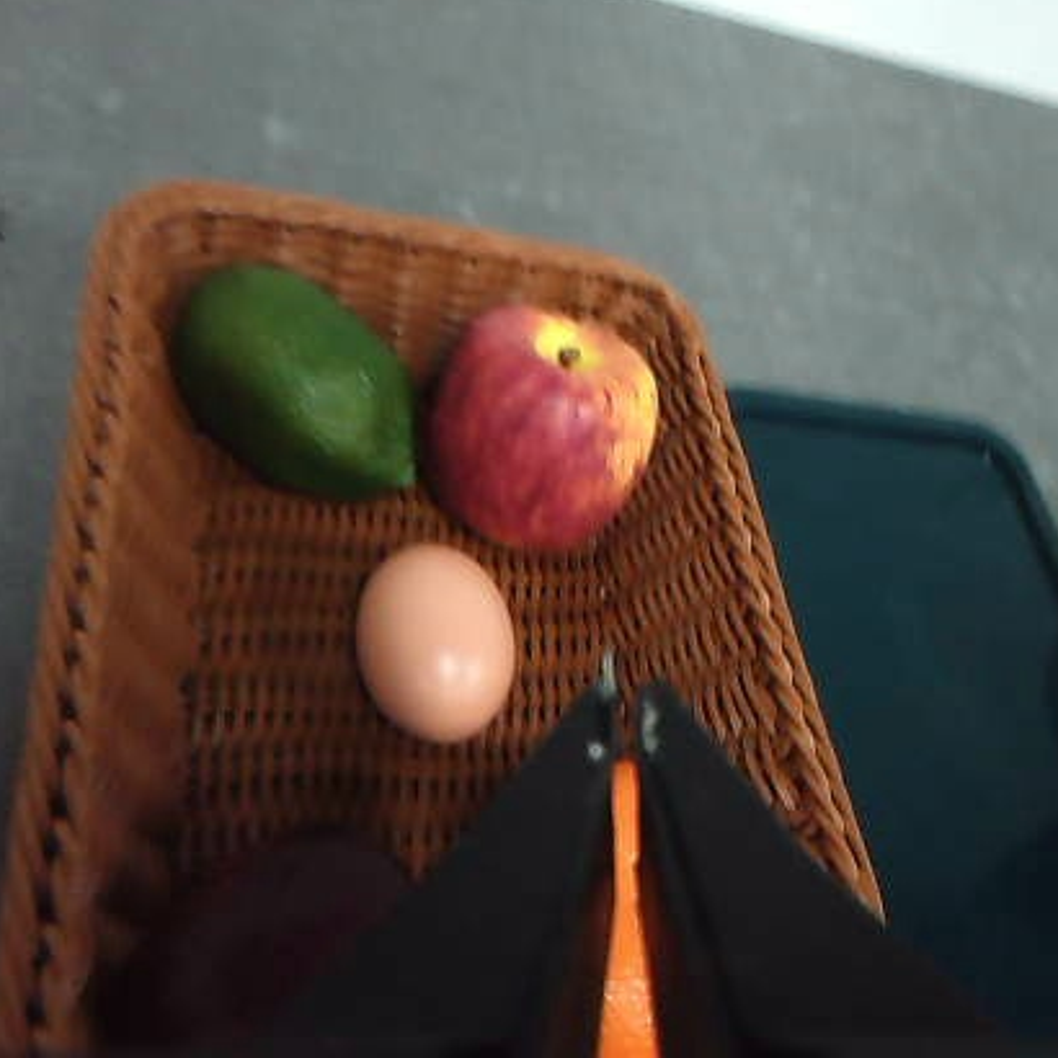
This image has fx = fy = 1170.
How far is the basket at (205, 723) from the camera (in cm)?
32.7
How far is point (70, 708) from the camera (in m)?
0.25
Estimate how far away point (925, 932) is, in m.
0.37
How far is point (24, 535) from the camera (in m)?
0.34
